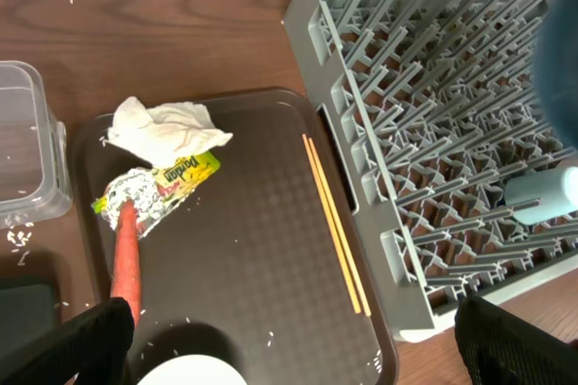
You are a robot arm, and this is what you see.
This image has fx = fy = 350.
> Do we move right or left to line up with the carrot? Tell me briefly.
Should be left.
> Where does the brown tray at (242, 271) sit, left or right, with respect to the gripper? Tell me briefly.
Looks like left.
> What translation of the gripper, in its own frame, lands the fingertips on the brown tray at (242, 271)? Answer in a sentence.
It's 62mm left, 185mm down and 249mm forward.
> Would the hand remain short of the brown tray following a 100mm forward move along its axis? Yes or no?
yes
